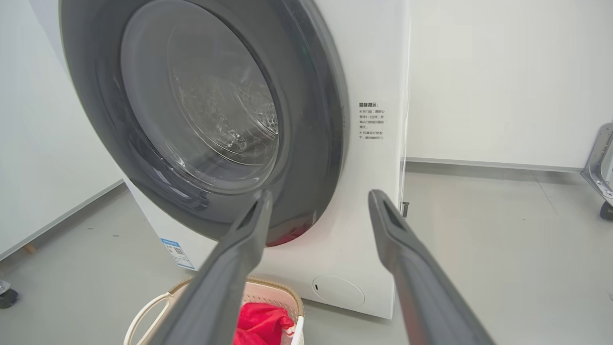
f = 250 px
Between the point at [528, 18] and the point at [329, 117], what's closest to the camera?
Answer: point at [329, 117]
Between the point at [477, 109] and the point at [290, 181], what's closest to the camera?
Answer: point at [290, 181]
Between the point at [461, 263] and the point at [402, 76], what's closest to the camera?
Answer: point at [402, 76]
